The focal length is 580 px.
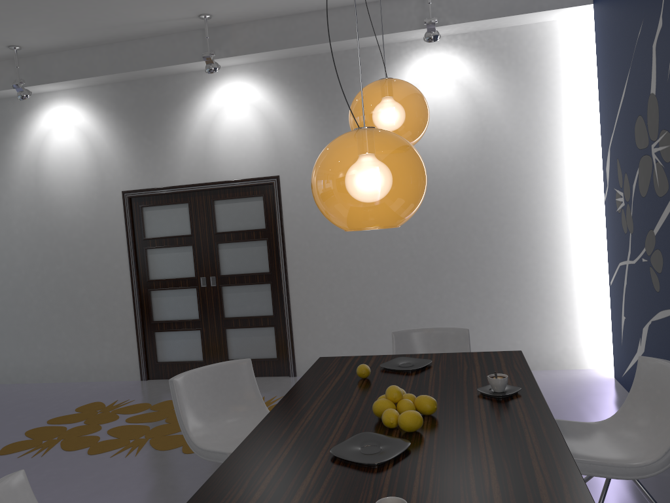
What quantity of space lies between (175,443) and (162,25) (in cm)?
372

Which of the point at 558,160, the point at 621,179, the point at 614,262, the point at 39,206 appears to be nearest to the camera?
the point at 621,179

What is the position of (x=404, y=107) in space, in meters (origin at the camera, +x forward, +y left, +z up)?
(2.41, -0.29, 0.60)

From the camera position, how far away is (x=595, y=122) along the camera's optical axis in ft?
17.2

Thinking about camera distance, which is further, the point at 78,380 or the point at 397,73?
the point at 78,380

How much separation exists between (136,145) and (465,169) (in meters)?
3.42

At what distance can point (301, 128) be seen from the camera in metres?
5.77

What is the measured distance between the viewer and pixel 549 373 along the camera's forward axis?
5344mm

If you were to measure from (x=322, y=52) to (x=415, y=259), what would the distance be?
220 cm

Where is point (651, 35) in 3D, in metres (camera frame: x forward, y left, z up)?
(3.59, -1.96, 1.34)

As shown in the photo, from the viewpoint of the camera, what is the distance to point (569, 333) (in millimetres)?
5398

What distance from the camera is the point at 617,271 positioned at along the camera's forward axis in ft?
15.5

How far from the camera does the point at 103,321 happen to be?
20.9 ft

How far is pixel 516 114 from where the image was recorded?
536 cm

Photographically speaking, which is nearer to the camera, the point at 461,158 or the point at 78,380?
the point at 461,158

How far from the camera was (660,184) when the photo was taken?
11.8 feet

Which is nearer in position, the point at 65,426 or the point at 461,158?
the point at 65,426

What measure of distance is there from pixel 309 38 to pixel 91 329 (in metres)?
3.88

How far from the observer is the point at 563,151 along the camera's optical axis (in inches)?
209

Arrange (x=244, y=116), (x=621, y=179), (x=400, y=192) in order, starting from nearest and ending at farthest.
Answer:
(x=400, y=192) < (x=621, y=179) < (x=244, y=116)

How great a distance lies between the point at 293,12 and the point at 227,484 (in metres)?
4.60

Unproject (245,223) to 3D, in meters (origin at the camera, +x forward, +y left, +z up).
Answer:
(6.00, 0.93, 0.29)

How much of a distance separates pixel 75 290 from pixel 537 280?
486 centimetres
